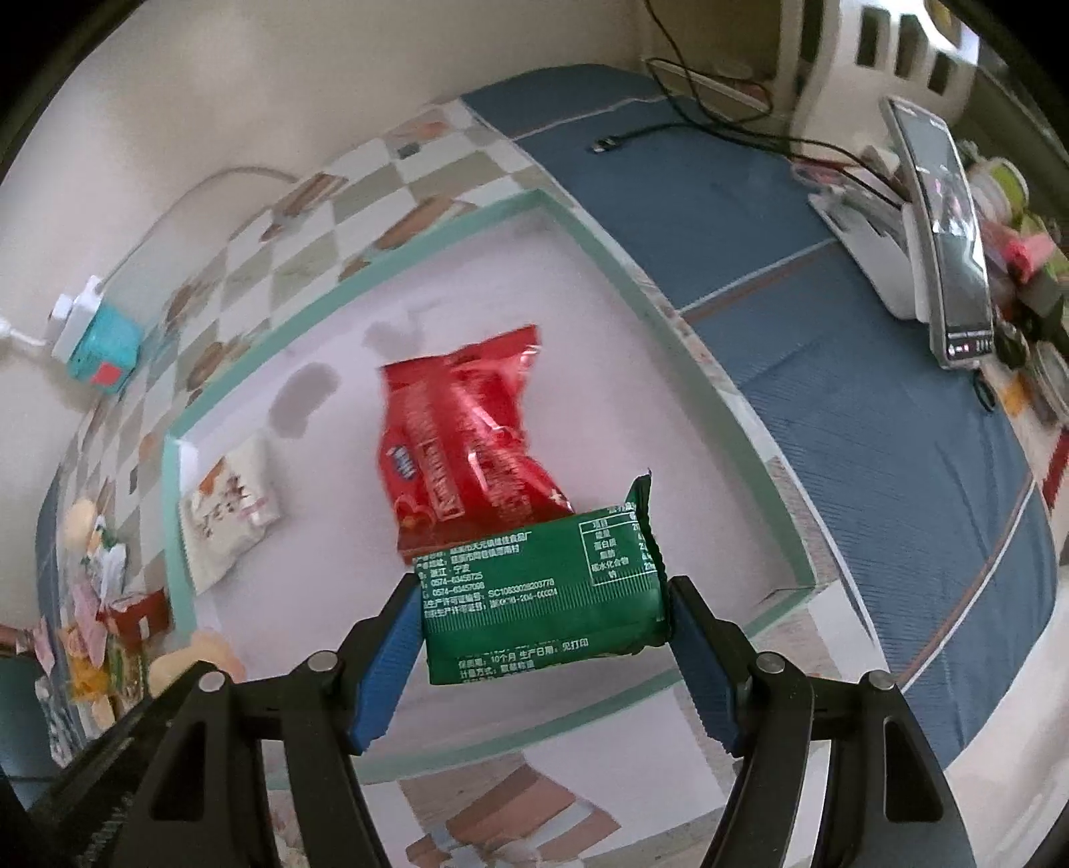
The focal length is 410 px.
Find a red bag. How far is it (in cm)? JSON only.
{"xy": [462, 477], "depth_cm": 13.0}
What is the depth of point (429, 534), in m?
0.131
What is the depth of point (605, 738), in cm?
13.3
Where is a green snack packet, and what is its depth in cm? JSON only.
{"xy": [569, 589], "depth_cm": 10.4}
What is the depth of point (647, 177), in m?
0.210
